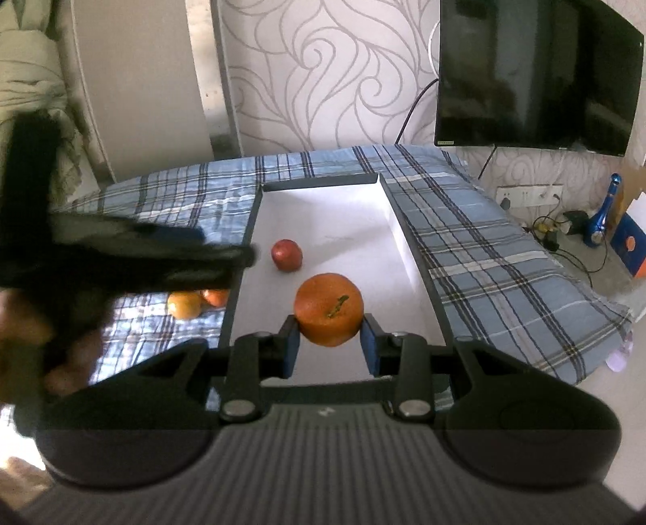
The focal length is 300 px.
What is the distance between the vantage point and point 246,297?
0.28m

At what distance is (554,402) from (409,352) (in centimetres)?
4.5

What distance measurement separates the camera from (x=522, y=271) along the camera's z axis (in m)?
0.29

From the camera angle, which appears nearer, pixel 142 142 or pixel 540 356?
pixel 540 356

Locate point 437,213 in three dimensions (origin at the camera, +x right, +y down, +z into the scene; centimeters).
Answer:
(15.6, -5.0, 40.4)

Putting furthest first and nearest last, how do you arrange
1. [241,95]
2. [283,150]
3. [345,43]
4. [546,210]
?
[546,210] > [283,150] > [241,95] > [345,43]

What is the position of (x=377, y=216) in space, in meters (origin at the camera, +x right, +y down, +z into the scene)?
(0.066, -0.043, 0.396)

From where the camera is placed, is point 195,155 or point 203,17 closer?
point 203,17

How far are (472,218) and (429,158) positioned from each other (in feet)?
0.63

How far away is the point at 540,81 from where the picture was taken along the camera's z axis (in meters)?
0.53

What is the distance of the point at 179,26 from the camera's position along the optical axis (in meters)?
0.42

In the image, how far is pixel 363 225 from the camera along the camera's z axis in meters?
0.38

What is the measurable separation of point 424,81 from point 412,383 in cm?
72.9

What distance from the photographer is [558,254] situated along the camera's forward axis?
833mm

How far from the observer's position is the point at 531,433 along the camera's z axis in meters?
0.04

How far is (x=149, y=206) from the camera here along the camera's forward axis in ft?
1.54

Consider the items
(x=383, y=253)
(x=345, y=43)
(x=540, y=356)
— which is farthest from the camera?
(x=345, y=43)

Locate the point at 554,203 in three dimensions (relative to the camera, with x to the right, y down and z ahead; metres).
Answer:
(0.856, -0.170, 0.890)

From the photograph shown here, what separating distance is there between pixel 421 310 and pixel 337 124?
0.53 metres

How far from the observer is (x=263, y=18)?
0.48 m

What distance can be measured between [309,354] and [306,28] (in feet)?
2.02

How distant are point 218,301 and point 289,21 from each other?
0.57 m

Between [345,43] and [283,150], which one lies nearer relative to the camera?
[345,43]
